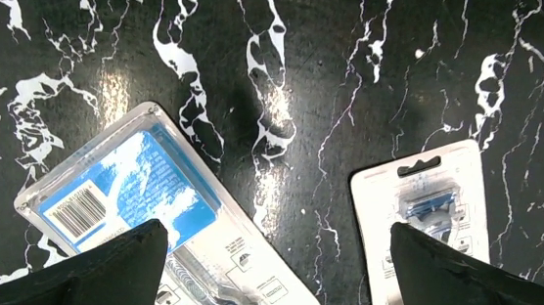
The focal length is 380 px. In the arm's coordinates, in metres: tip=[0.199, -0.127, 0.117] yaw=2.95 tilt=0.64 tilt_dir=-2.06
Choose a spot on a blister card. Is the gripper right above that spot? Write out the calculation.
Blister card: at (229, 294)
Going straight down, the gripper lands at: (247, 168)
Offset right in the image ≈ -0.014 m
Offset up in the image ≈ -0.089 m
Image right, in the arm's axes = (cos(yaw), sin(yaw)) = (cos(2.95), sin(2.95)) = (-0.982, 0.190)
Image up, in the arm's axes = (-sin(yaw), cos(yaw)) = (-0.190, -0.982)
Move = offset right × image right + offset up × image up = -0.014 × (-0.982, 0.190) + (-0.089) × (-0.190, -0.982) = (0.031, 0.085) m
New position = tip + move = (0.199, -0.127) + (0.031, 0.085) = (0.230, -0.042) m
Length of the move = √(0.031² + 0.085²) = 0.090 m
Lined up (within 0.02 m)? 0.090 ≥ 0.02, so no
